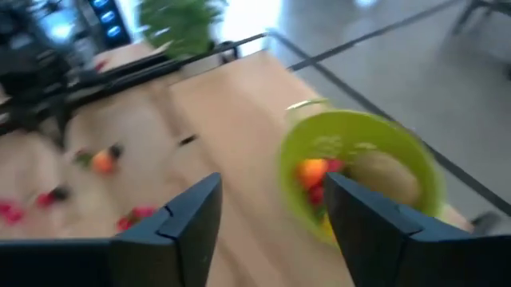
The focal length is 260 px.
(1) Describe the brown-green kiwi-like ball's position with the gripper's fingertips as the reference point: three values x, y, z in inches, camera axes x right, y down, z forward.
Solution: 5.1, 0.6, 7.1
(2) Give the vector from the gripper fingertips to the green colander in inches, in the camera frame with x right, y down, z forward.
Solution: 3.5, -1.2, 7.5
